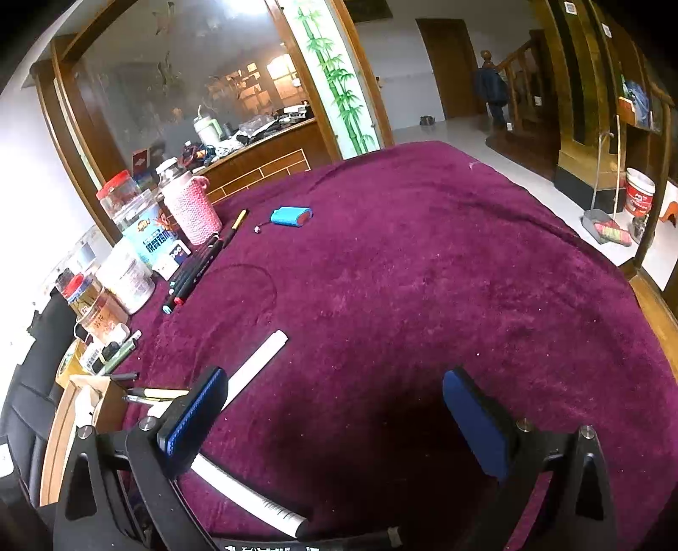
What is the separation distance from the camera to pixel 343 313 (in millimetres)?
222

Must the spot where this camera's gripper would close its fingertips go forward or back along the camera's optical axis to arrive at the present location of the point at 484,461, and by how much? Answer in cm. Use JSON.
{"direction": "back", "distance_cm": 6.7}

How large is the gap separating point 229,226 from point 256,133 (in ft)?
2.479

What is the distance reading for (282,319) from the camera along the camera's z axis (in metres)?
0.242

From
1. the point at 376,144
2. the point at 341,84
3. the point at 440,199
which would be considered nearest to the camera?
the point at 440,199

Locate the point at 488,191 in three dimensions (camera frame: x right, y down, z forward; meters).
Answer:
(0.199, -0.129, 0.276)

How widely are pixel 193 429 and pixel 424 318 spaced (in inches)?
6.67

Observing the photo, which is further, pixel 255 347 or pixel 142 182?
pixel 142 182

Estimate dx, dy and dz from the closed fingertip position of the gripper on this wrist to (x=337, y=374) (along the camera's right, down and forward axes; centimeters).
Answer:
(0.1, 2.3, 5.3)

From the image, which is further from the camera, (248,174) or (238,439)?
(248,174)

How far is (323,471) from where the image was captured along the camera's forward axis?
13.2 cm

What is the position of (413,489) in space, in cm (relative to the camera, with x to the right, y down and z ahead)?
(4.4, 10.9, 10.8)

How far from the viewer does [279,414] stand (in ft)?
0.561

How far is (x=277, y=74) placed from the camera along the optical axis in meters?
0.888

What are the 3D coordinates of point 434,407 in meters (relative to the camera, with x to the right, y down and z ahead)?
(0.061, 0.071, 0.140)

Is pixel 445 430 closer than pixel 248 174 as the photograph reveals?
Yes

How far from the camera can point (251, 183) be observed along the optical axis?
41.70 inches

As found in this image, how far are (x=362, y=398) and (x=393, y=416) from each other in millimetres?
25

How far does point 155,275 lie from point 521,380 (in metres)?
0.560

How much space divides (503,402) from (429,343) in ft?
0.226

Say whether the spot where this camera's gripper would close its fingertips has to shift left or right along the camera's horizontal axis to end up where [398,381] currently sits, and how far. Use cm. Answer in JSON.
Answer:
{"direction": "right", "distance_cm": 4.1}

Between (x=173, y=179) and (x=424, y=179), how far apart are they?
437mm

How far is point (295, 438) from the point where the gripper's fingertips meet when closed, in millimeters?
72

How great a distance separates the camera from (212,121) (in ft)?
3.293

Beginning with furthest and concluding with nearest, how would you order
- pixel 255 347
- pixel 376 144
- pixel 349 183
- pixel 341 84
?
pixel 376 144 > pixel 341 84 > pixel 349 183 > pixel 255 347

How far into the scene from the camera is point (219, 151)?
961mm

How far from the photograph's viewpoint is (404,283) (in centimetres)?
22.4
